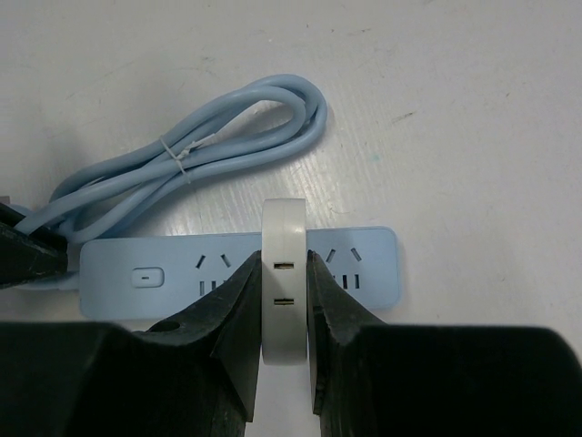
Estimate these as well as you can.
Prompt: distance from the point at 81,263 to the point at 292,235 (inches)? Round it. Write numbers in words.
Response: Five inches.

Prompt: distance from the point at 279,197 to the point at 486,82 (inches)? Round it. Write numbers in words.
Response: Six inches.

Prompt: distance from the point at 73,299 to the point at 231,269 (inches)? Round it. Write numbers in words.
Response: Four inches.

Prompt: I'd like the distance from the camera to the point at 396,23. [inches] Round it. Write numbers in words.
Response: Nine inches.

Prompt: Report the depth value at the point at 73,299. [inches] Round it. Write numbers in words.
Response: Nine inches.

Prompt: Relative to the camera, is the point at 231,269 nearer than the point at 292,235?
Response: No.

